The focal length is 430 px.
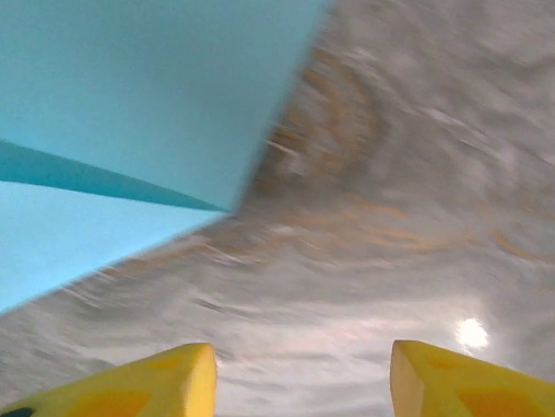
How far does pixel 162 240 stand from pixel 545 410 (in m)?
0.116

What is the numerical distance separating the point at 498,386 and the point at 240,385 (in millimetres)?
108

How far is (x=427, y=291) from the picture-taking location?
6.19 inches

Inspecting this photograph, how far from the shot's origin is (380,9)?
0.138 m

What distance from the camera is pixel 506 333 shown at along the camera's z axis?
0.163 meters

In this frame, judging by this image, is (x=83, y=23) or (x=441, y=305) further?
(x=441, y=305)

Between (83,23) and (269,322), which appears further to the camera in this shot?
(269,322)

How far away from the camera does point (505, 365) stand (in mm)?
166

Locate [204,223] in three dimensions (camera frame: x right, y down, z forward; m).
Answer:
(-0.024, 0.005, 0.145)

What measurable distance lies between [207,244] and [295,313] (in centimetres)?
4.0

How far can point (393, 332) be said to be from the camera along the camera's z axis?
15.9cm

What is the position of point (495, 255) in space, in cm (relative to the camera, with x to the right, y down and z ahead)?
(8.2, 1.8, 15.7)

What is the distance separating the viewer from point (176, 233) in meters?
0.145

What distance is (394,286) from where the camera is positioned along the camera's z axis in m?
0.156

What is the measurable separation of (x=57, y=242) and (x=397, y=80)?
123 millimetres

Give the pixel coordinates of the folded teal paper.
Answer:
(105,72)

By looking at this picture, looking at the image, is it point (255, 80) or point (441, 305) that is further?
point (441, 305)

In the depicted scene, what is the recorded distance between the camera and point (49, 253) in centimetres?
14.0
